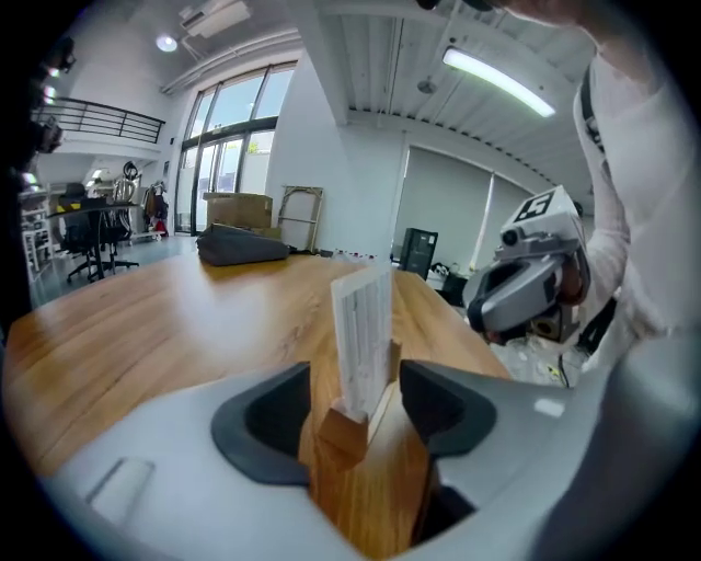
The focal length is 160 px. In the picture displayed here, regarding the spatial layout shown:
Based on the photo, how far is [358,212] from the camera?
2.609 meters

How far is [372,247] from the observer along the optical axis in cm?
276.3

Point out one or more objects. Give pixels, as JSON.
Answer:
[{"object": "card stand", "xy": [363, 334]}]

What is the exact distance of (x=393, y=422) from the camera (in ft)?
0.444

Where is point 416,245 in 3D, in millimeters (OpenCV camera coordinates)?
(872, -479, 2172)

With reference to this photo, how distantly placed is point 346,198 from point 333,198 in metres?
0.219

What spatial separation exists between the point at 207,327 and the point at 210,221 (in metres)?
2.959

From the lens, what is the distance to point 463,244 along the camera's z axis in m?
2.733

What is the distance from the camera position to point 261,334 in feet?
0.729

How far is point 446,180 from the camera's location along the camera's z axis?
95.40 inches

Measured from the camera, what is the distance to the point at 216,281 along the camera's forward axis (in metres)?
0.356

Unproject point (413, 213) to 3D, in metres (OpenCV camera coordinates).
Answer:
(1.034, -1.169, 2.646)

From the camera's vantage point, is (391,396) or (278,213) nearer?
(391,396)

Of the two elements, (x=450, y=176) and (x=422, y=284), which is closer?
(x=422, y=284)

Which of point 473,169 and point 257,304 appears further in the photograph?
point 473,169

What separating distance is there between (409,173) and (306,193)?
1771 mm

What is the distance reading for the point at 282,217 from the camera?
2.606 metres

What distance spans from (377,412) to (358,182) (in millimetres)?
2908
